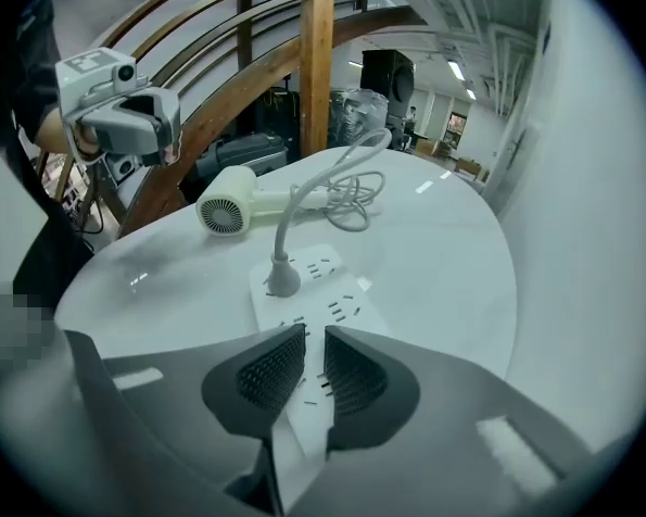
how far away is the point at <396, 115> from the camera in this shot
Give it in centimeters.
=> 162.0
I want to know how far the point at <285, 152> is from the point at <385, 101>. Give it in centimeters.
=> 126.1
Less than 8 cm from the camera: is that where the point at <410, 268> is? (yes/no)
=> no
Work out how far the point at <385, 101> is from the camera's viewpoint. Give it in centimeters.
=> 118.1
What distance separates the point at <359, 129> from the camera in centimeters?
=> 122.1
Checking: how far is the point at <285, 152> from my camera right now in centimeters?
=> 94.4
